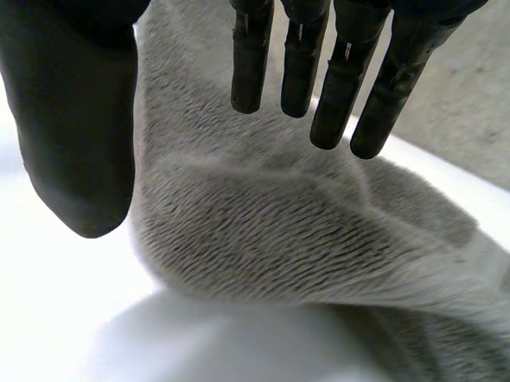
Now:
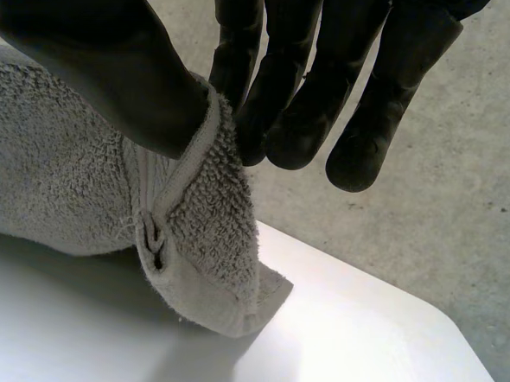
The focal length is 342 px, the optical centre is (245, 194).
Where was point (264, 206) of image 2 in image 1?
[504, 168]
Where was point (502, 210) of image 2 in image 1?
out of view
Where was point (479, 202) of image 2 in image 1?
out of view
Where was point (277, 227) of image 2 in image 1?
out of view
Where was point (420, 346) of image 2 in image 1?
out of view
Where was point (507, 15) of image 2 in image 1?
out of view
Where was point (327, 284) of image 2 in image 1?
out of view
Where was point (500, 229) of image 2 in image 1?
out of view
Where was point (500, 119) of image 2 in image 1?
out of view
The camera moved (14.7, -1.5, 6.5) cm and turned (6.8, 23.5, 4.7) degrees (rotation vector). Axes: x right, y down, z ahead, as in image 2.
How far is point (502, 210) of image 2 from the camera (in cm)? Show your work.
Match in image 1: out of view, so can't triangulate
Estimated depth ≈ 58.4 cm
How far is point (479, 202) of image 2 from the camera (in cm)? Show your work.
Match in image 1: out of view, so can't triangulate
Estimated depth ≈ 59.2 cm
